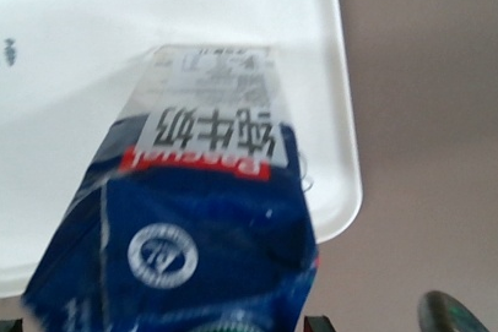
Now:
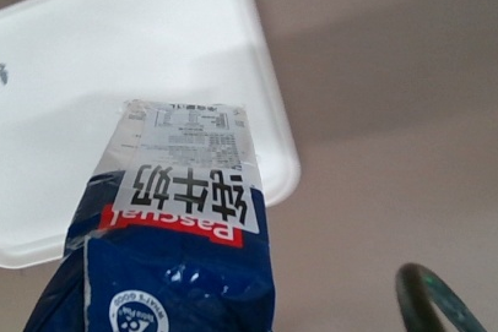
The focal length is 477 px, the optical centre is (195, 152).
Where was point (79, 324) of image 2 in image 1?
on the gripper
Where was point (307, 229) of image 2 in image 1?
[358, 273]
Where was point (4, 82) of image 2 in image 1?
[10, 62]
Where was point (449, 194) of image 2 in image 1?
out of view
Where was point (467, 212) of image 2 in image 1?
out of view
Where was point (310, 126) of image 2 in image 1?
[381, 148]
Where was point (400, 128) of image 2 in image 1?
[488, 157]
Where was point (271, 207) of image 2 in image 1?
[319, 244]
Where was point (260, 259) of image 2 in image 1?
on the gripper
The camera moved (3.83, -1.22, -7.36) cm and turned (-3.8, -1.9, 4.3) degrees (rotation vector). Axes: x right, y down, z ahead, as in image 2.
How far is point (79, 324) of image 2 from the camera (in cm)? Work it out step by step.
Same point in image 1: it moves with the camera, so can't triangulate
Estimated depth ≈ 11.2 cm
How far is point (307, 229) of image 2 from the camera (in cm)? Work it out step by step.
Same point in image 1: (358, 273)
Lens distortion: small
With the camera's turn undone = (358, 273) rotated by (3.8, 1.9, -4.3) degrees = (381, 228)
Shift in x = 381 - 307 = 74 px
Pixels from centre = 381 - 195 = 186 px
Depth = (focal length * move right - pixels from centre * move ahead) / shift = (477 * 3.83 - 186 * (-7.36)) / 74 = (1826.91 - (-1368.96)) / 74 = 3195.87 / 74 = 43.2 cm
